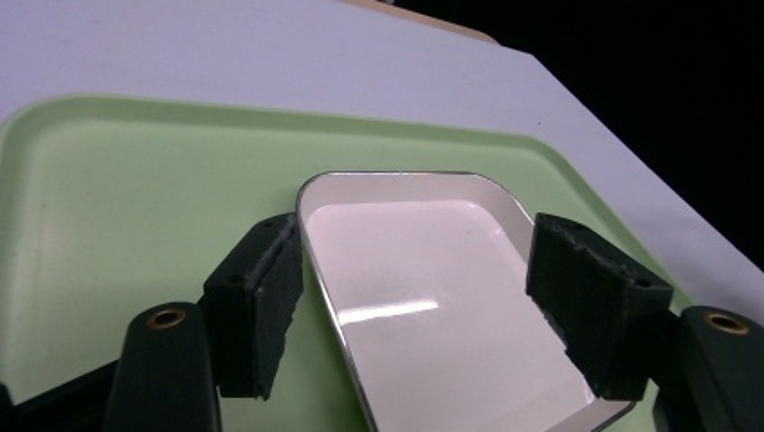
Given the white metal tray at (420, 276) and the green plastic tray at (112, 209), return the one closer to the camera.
the green plastic tray
